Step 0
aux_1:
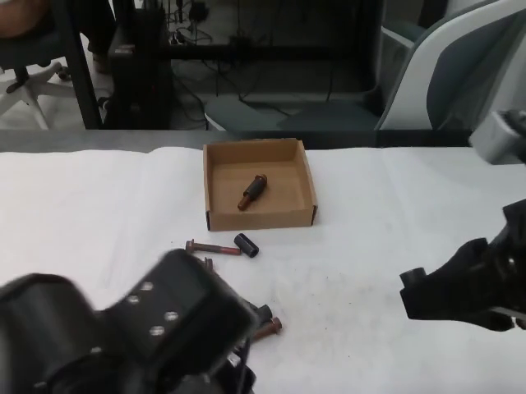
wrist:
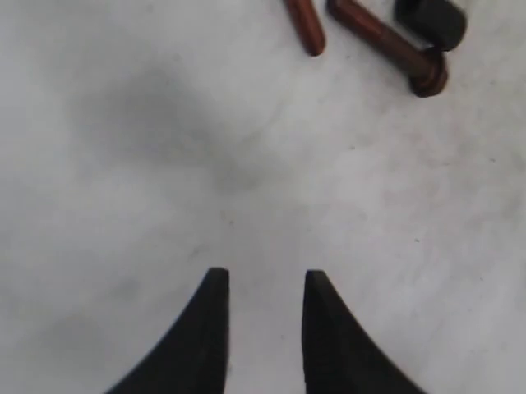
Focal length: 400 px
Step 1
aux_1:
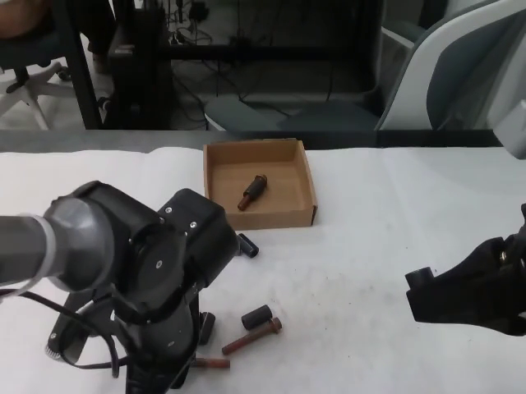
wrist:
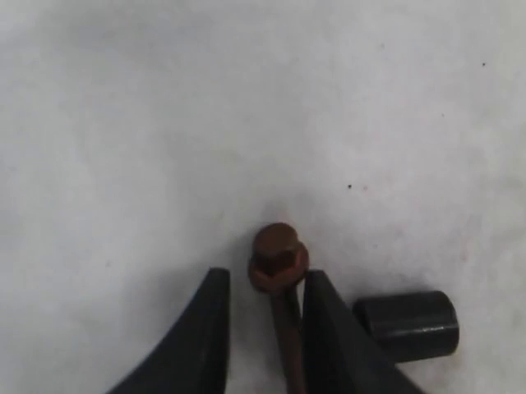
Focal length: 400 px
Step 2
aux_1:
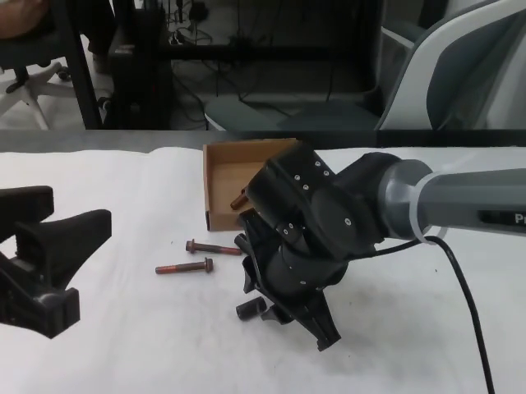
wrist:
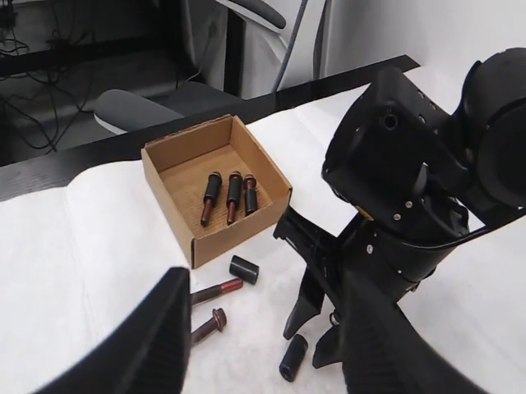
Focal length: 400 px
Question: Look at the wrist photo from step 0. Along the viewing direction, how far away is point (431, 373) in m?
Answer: 0.281 m

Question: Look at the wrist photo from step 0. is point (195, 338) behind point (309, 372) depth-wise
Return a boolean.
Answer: false

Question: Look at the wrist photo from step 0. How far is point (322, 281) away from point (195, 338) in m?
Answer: 0.039 m

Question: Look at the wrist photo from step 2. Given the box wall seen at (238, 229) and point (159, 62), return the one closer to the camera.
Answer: the box wall seen at (238, 229)

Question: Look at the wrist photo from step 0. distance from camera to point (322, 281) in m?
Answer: 0.109 m

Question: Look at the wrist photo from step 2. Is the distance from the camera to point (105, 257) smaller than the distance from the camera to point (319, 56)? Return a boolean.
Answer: true

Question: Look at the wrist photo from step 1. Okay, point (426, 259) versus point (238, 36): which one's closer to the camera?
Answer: point (238, 36)

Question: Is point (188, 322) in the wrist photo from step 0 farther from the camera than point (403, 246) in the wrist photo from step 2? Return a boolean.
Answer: false

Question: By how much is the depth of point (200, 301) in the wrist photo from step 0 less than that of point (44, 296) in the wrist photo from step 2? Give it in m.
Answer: 0.302 m

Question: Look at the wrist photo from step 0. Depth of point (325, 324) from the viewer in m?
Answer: 0.091 m

